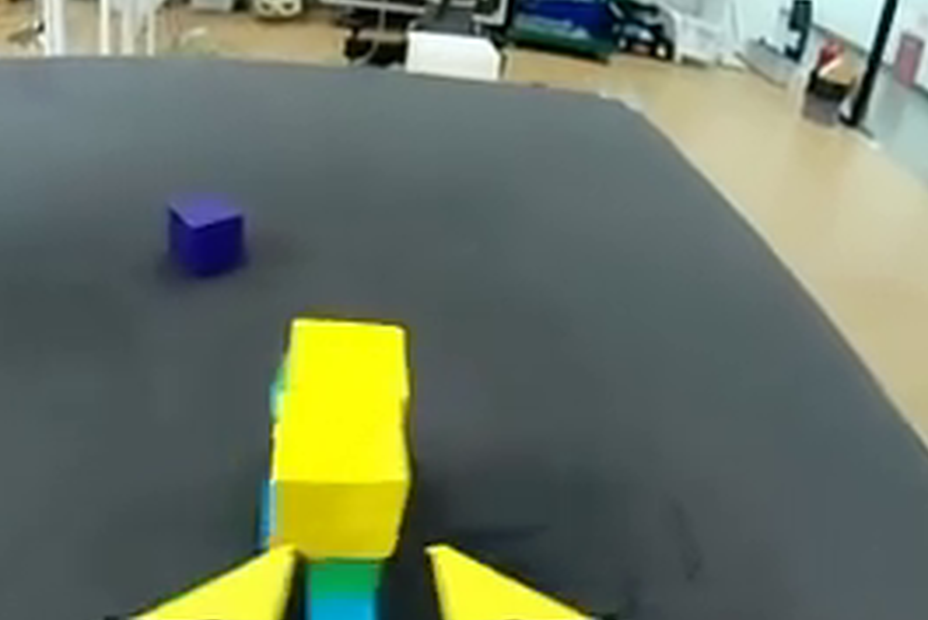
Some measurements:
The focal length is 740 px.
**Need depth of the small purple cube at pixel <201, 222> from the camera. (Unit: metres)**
approximately 0.365 m

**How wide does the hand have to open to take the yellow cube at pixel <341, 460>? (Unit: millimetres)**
approximately 30 mm

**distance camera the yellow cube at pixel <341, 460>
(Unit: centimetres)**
approximately 16.6 cm

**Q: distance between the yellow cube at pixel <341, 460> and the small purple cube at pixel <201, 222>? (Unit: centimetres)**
approximately 22.8 cm

